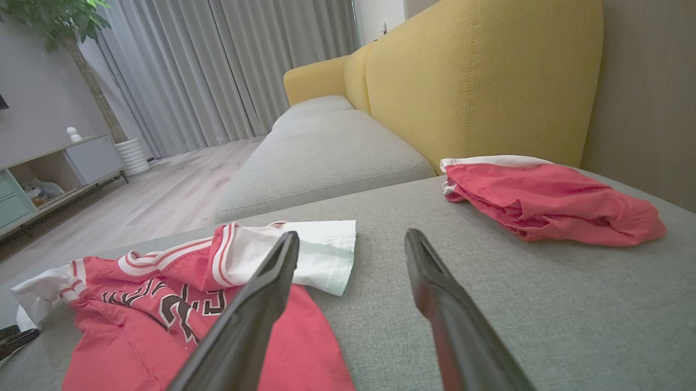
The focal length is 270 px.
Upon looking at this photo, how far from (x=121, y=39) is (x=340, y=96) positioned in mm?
2774

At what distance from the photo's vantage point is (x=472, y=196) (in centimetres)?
28.3

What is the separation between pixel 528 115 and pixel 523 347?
51.3 cm

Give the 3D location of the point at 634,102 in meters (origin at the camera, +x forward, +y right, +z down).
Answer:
(0.461, 0.524, -0.210)

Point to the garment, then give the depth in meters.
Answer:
[136,303], 0.237 meters

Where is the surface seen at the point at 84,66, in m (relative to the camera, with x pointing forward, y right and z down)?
(2.438, -2.541, -1.453)

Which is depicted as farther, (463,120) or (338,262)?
(463,120)

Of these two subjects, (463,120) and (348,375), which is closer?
(348,375)

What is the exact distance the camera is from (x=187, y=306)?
0.762ft

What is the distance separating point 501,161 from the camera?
333 mm

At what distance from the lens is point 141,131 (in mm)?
3359

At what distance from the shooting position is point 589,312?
184mm

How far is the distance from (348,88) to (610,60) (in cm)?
197.8

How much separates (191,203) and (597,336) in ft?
6.361

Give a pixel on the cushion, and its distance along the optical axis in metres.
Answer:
(486, 80), 0.494 metres

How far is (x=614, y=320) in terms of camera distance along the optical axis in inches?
6.92

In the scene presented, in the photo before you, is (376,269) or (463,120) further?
(463,120)

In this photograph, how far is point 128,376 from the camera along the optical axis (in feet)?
0.599

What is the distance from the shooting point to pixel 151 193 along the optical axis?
209.4cm
